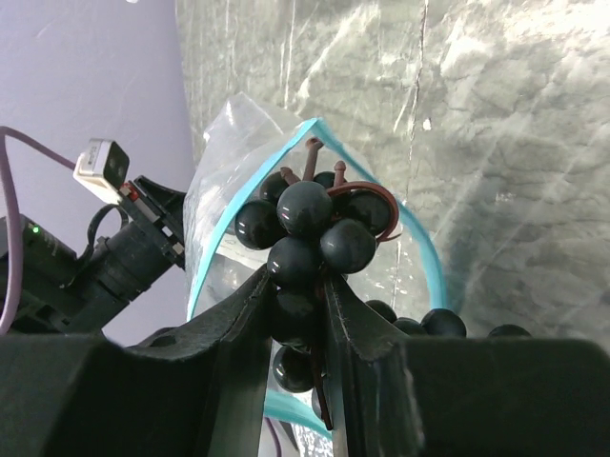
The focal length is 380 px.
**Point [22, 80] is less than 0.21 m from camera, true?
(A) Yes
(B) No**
B

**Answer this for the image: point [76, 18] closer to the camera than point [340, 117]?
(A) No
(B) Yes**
A

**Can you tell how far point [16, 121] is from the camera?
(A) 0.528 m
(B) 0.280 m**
A

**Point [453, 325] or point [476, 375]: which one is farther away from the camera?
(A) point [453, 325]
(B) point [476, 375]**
A

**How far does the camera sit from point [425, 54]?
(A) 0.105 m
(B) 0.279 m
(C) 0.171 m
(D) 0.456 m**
C

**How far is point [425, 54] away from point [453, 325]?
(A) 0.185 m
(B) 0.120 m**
B

